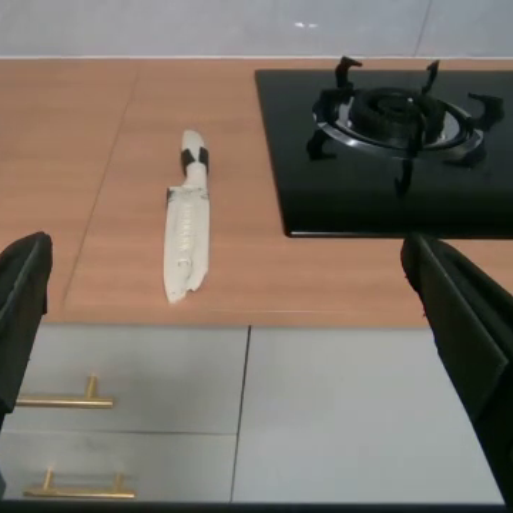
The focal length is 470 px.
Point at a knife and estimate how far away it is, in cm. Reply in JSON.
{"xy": [187, 244], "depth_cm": 43.6}
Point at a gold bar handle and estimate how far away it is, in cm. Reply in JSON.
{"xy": [89, 401], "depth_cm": 48.3}
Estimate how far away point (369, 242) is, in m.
0.463
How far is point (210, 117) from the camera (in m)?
0.646
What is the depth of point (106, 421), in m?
0.579
